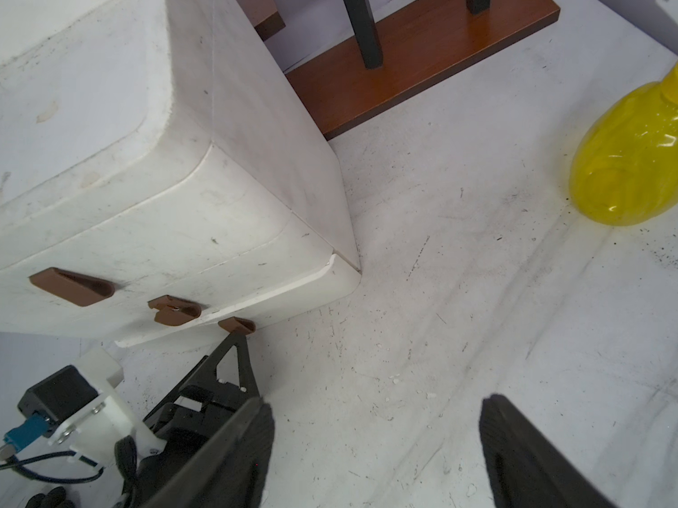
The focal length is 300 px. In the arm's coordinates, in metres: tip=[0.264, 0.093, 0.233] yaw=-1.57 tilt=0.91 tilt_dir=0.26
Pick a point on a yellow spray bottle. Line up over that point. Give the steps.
Yellow spray bottle: pixel (649, 148)
Going straight down, the gripper lands at: (447, 392)
Offset right in the image ≈ 0.167 m
Offset up in the image ≈ 0.156 m
Image right, in the arm's axes = (cos(yaw), sin(yaw)) = (cos(-1.57), sin(-1.57)) = (0.001, -1.000)
Image up, in the arm's axes = (-sin(yaw), cos(yaw)) = (1.000, 0.001)
Move = offset right * image right + offset up * image up = 0.167 * (0.001, -1.000) + 0.156 * (1.000, 0.001) = (0.156, -0.167) m
Target = tip + move = (0.264, 0.093) + (0.156, -0.167) = (0.420, -0.074) m
Distance to move = sqrt(0.156^2 + (-0.167)^2) = 0.229 m
Lined up before moving (within 0.02 m)? 0.229 >= 0.02, so no
